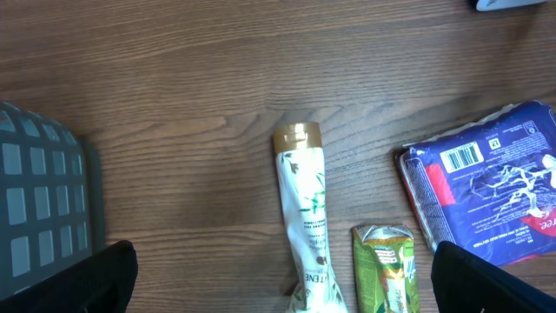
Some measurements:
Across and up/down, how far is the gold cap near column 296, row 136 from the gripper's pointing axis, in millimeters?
Aligning the claw with the gold cap near column 296, row 136 in the gripper's frame takes 17 millimeters right and 27 millimeters down.
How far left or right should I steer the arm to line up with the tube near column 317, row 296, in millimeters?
To be in line with the tube near column 317, row 296, the fingertips should slide 35 millimeters right.
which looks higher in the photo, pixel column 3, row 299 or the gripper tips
The gripper tips are higher in the photo.
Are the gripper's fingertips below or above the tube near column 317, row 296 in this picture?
The gripper's fingertips appear above the tube near column 317, row 296 in the picture.
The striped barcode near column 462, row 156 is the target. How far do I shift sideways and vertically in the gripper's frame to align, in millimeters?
To line the gripper up with the striped barcode near column 462, row 156 in its own frame, it should move 162 millimeters right and 36 millimeters down.
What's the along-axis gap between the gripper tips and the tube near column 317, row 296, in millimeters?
Measured along the approach axis, the fingertips are short of the tube near column 317, row 296 by 98 millimeters.
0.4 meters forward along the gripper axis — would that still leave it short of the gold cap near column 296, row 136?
No.
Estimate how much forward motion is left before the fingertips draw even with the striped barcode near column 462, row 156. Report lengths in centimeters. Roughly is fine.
The forward offset of the striped barcode near column 462, row 156 from the gripper's fingertips along the approach axis is 15 centimeters.
